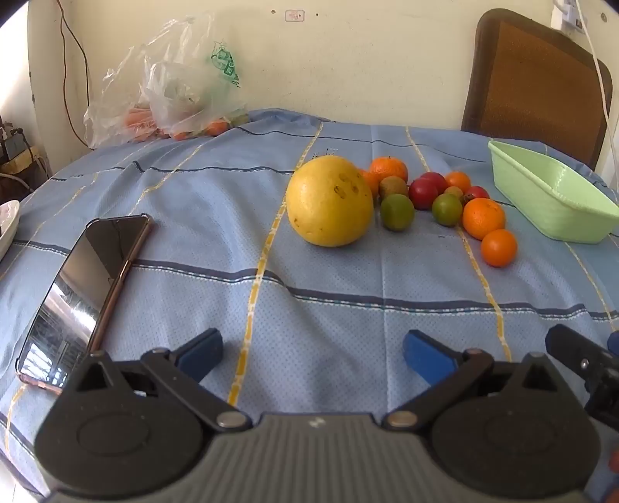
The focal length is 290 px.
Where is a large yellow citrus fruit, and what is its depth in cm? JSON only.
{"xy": [329, 203], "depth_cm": 17.7}
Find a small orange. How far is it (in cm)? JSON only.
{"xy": [482, 215], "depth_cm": 21.5}
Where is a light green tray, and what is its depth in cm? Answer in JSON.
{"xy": [560, 205], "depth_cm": 20.2}
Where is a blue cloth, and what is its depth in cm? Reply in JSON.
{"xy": [334, 315], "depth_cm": 16.9}
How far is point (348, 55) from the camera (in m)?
0.417
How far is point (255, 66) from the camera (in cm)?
44.7
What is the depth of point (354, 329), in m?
0.162
